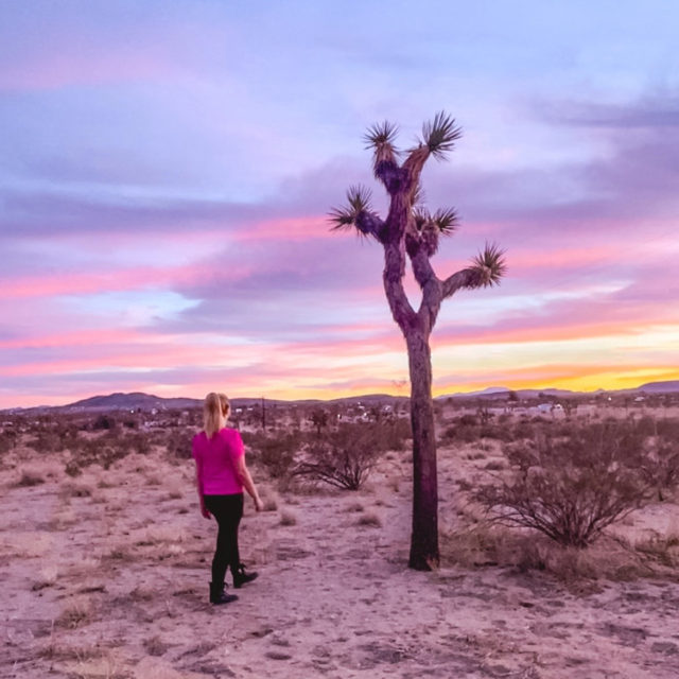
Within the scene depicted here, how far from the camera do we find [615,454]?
11.2m

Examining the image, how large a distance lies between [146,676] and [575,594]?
15.6 feet

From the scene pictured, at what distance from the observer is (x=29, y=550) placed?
40.0 ft

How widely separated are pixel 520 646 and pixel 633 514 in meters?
8.31

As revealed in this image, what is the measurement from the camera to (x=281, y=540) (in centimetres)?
1291

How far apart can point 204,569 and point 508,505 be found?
157 inches

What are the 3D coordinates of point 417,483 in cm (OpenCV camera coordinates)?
(94, 172, 999)

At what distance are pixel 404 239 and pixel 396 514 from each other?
6.75 metres

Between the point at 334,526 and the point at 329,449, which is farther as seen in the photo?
the point at 329,449

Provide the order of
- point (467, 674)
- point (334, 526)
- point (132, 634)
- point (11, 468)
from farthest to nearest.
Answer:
point (11, 468) → point (334, 526) → point (132, 634) → point (467, 674)

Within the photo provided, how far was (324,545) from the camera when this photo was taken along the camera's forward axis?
12375 millimetres

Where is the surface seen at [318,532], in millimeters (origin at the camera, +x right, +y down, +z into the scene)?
(-339, 3154, 13641)

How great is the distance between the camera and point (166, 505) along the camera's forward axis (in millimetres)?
17688

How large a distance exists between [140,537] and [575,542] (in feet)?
22.1

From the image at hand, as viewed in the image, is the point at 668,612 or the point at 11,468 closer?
the point at 668,612

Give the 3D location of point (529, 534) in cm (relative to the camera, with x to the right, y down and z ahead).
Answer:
(266, 272, 1162)

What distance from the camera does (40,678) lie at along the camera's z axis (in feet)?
21.5

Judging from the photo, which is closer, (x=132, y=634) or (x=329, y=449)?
(x=132, y=634)

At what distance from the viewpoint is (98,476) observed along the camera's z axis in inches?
932

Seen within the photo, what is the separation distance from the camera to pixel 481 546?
11.1 metres

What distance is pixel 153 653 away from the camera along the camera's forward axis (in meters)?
7.20

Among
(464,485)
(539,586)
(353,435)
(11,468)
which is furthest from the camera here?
(11,468)

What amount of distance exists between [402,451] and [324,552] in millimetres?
17592
